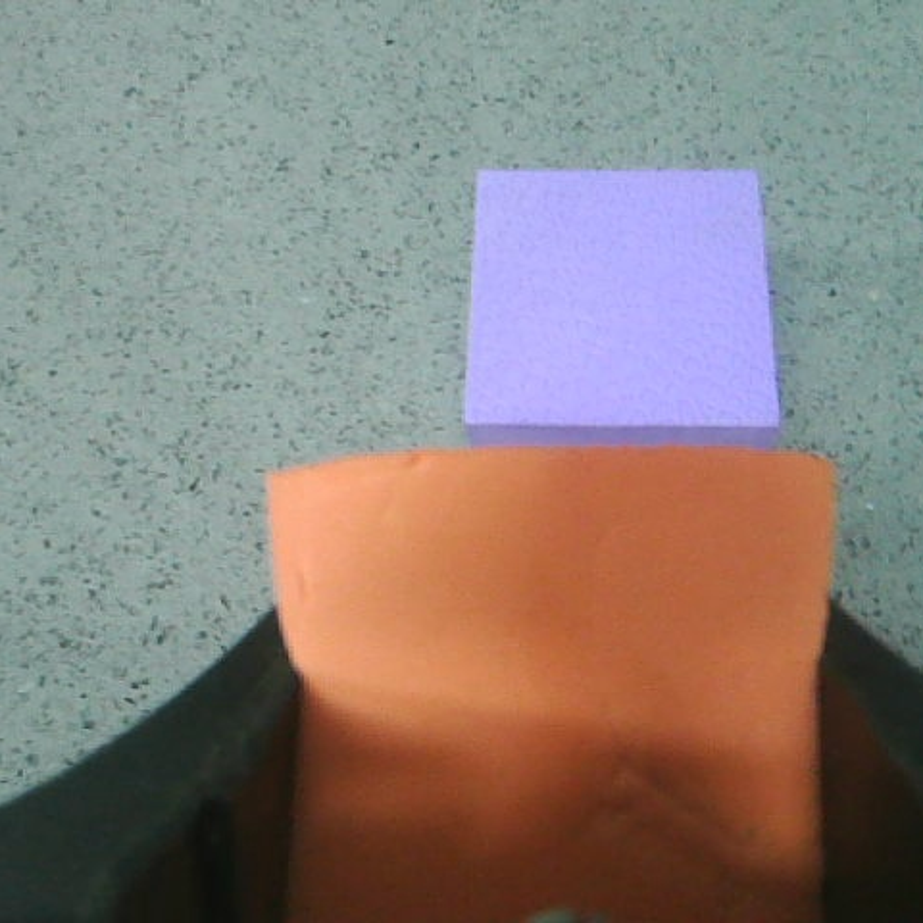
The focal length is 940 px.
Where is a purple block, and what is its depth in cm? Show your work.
Position in the image: (620, 325)
Edges: (472, 309), (768, 309)
Size in the image = 768 - 472 = 296 px
True size ≈ 5.9 cm
Distance from the camera = focal length * true size / size in the image = 940 * 5.9 / 296 = 18.7 cm
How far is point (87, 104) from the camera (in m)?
0.294
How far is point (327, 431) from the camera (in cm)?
24.4
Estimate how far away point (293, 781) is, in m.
0.089
